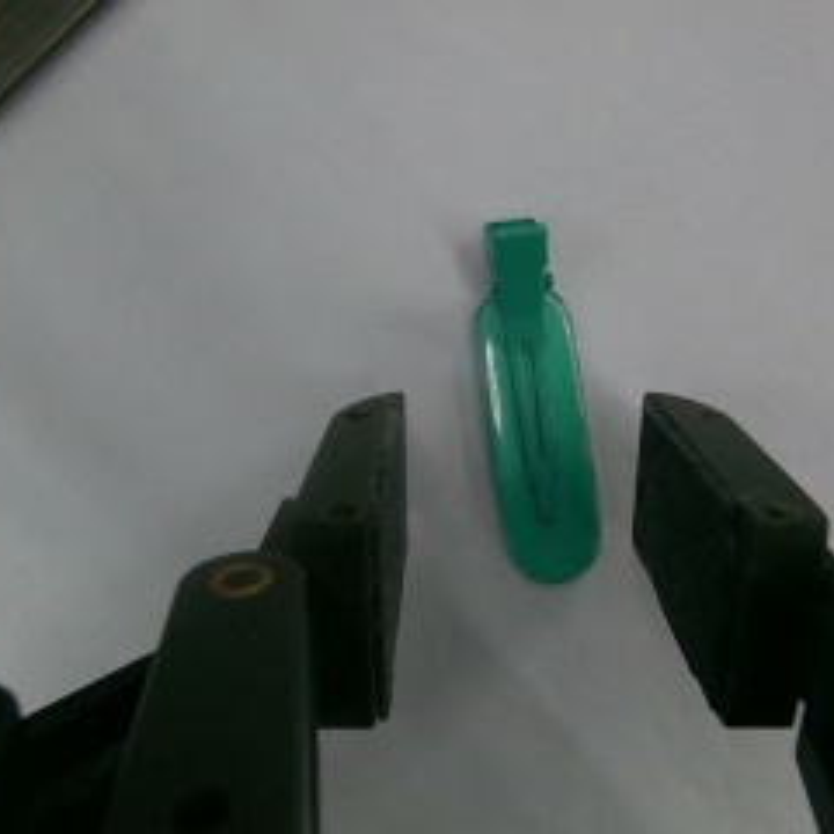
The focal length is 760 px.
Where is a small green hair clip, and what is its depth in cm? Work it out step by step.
Location: (529, 418)
Edges: (483, 409), (582, 394)
Size in the image = sqrt((582 - 483)**2 + (409 - 394)**2) = 100 px
Physical size ~ 1.5 cm
Distance = focal length * physical size / size in the image = 760 * 1.5 / 100 = 11.4 cm
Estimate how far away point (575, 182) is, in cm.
11.4
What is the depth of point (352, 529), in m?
0.070
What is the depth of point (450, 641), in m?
0.118
